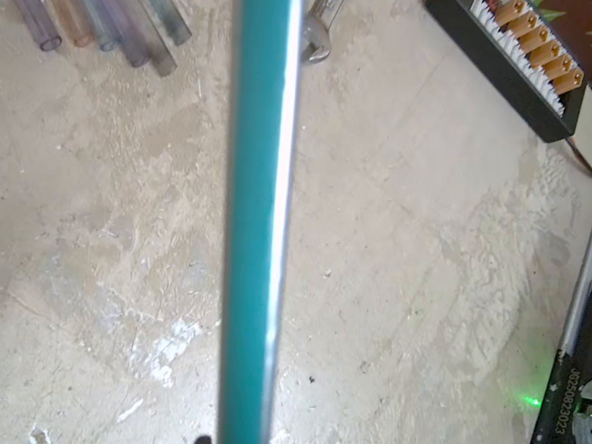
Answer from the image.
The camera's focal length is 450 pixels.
Query: Depth reading at the spot at pixel [105, 308]? Reply in plain English.
Result: That's 18.8cm.
Query: Of the two, the spot at pixel [302, 325] and the spot at pixel [439, 164], which is closest to the camera? Reply in plain English.
Result: The spot at pixel [302, 325] is closer.
Query: What's the depth of the spot at pixel [93, 443] in this frame? Reply in plain English.
Result: The depth is 17.8cm.
Query: Which is farther out, the spot at pixel [507, 295] or the spot at pixel [21, 396]? Reply in plain English.
Result: The spot at pixel [507, 295] is further away.
Query: Checking: how far is the spot at pixel [11, 424] from my camera right now? Reply in plain English.
Result: Around 16.3cm.
Query: Give an estimate of the distance between the spot at pixel [93, 443] and the spot at pixel [105, 308]. Reply in plain English.
Result: That's roughly 5.1cm.
